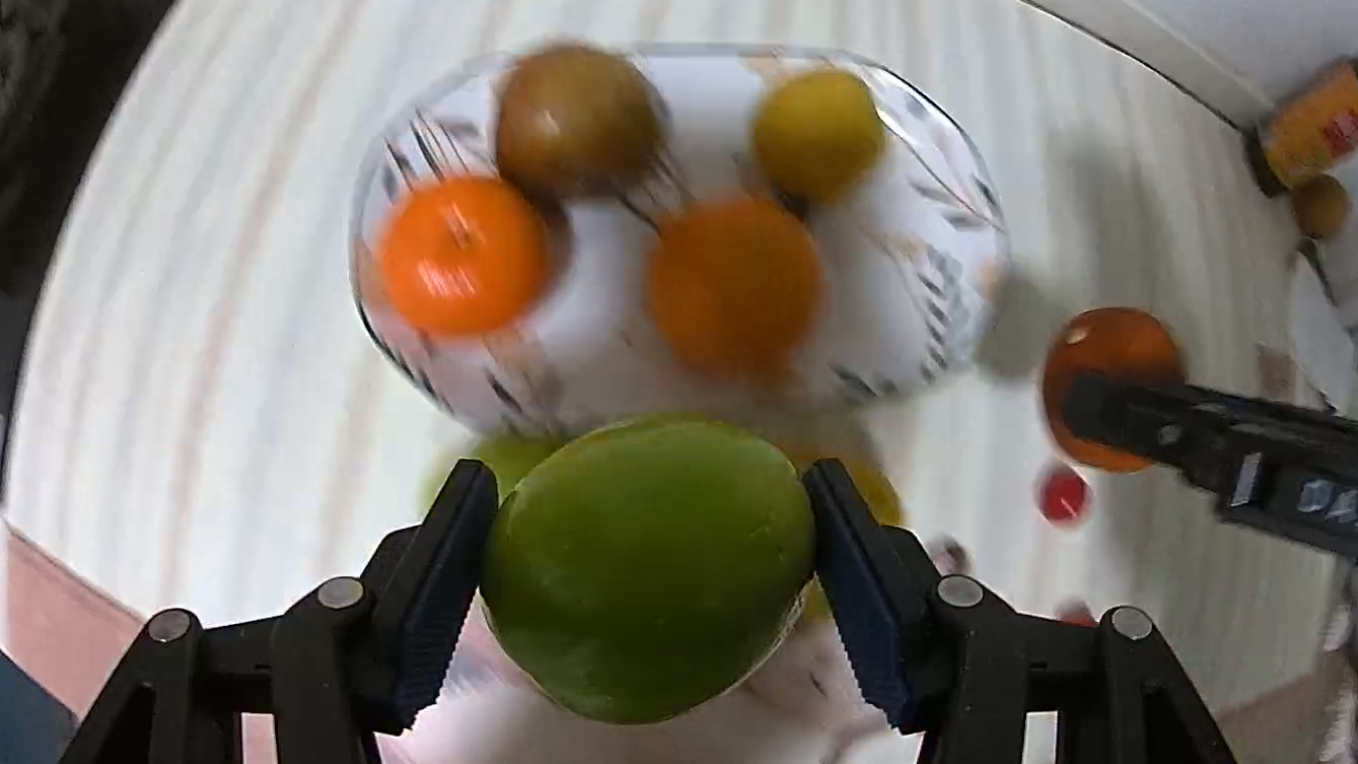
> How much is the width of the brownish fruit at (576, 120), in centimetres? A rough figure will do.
6cm
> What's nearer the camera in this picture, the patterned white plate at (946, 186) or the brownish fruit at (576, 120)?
the brownish fruit
